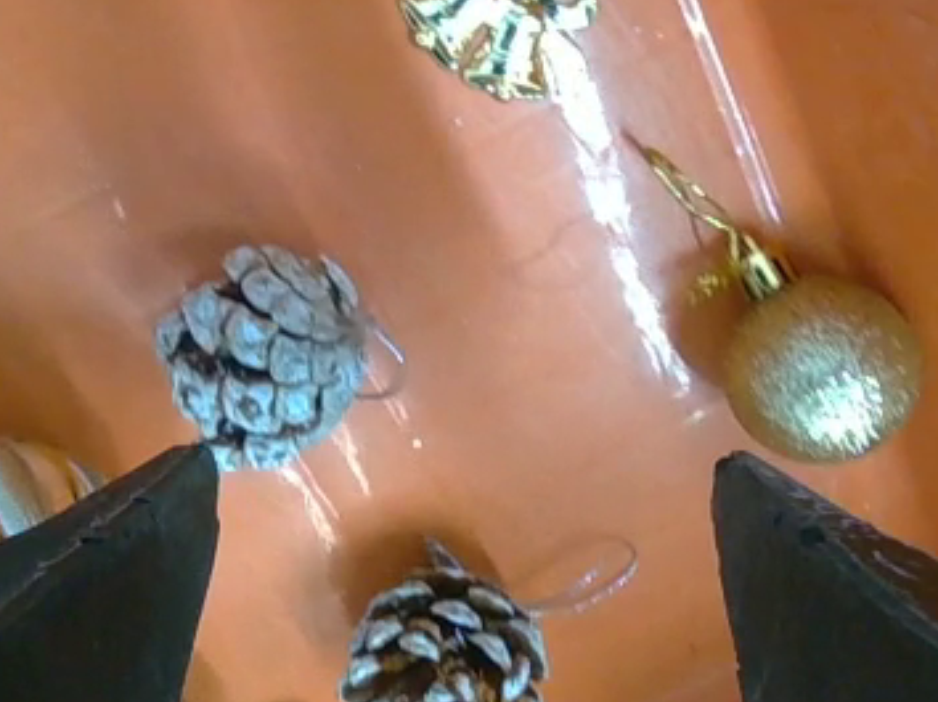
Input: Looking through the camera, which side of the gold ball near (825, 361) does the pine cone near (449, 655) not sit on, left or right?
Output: Right
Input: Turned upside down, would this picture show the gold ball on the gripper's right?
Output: No
